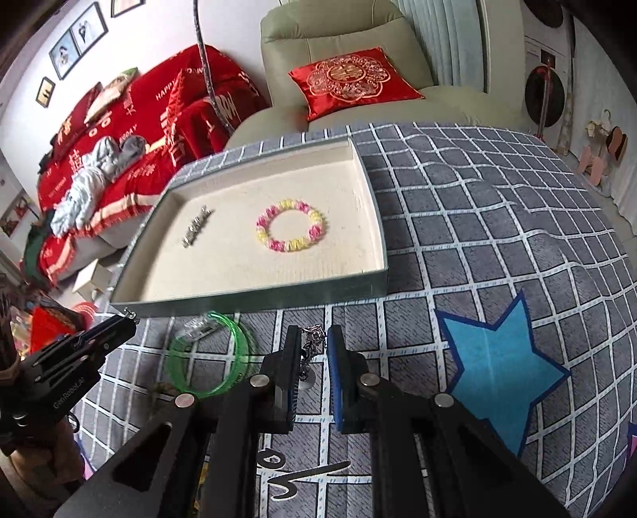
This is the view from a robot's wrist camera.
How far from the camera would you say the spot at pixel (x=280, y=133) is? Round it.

0.61m

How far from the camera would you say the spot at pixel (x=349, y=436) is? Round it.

0.13m

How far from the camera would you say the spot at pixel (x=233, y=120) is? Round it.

0.91m

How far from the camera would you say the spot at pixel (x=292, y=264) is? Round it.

0.22m

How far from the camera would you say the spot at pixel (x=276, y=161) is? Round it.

0.30m

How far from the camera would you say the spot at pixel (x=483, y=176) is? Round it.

0.23m

